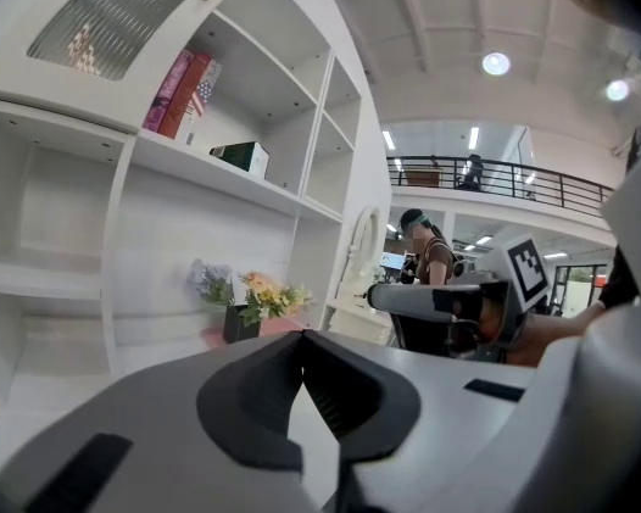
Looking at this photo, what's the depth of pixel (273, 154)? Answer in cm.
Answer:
56.1 centimeters
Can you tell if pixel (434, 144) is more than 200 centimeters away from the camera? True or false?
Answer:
true
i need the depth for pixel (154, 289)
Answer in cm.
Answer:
41.5 centimeters
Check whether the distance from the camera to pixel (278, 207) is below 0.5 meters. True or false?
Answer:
false
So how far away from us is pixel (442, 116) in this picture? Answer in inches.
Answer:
136.8 inches
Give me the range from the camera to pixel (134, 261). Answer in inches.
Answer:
14.1 inches
